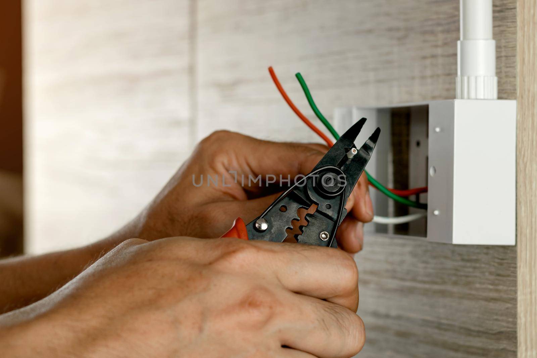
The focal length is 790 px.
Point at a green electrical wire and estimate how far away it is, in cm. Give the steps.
Location: (337, 137)
Opposite edges: (295, 75), (418, 208)
Apparent size = sqrt((418 - 295)**2 + (208 - 75)**2) = 181 px
True size ~ 11.5 cm
Depth = focal length * true size / apparent size = 790 * 11.5 / 181 = 50.2 cm
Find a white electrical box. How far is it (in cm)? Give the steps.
Location: (445, 167)
Opposite edges: (343, 107), (514, 215)
Apparent size = sqrt((514 - 343)**2 + (215 - 107)**2) = 202 px
True size ~ 11.9 cm
Depth = focal length * true size / apparent size = 790 * 11.9 / 202 = 46.5 cm
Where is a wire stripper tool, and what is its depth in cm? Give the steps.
Location: (313, 195)
Opposite edges: (264, 240), (379, 133)
Apparent size = sqrt((379 - 264)**2 + (240 - 133)**2) = 157 px
True size ~ 8.6 cm
Depth = focal length * true size / apparent size = 790 * 8.6 / 157 = 43.3 cm
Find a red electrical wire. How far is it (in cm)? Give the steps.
Location: (326, 138)
Opposite edges: (268, 71), (409, 196)
Apparent size = sqrt((409 - 268)**2 + (196 - 71)**2) = 188 px
True size ~ 12.1 cm
Depth = focal length * true size / apparent size = 790 * 12.1 / 188 = 50.8 cm
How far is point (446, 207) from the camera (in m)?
0.47
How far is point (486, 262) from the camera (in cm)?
49.3
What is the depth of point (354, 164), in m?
0.44
